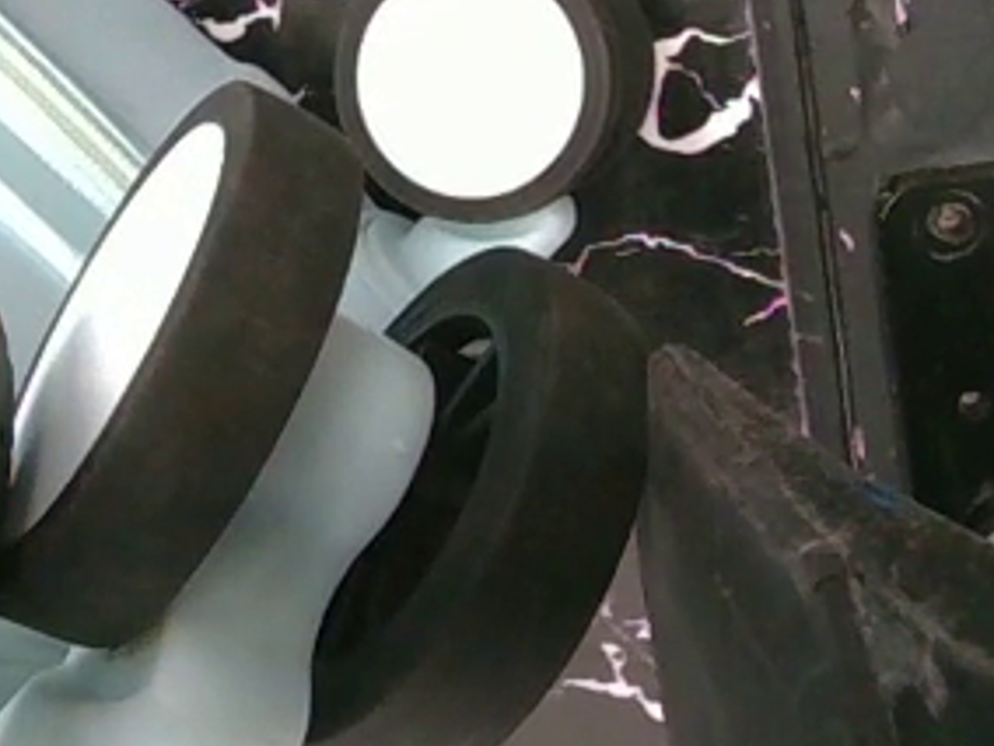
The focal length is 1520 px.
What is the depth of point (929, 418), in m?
0.324
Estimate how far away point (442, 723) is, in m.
0.124
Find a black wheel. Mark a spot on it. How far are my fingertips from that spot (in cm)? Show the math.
Where the fingertips would meet: pixel (323, 359), depth ≈ 14.9 cm
Black wheel: pixel (463, 611), depth ≈ 12.1 cm
Forward = object depth - fingertip depth = 12.1 - 14.9 = -2.8 cm
Right of the fingertips ≈ 1.2 cm
Down from the fingertips ≈ 1.7 cm
Total distance = sqrt(forward^2 + right^2 + down^2) = sqrt((-2.8)^2 + 1.2^2 + 1.7^2) = 3.5 cm
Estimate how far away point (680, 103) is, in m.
0.325
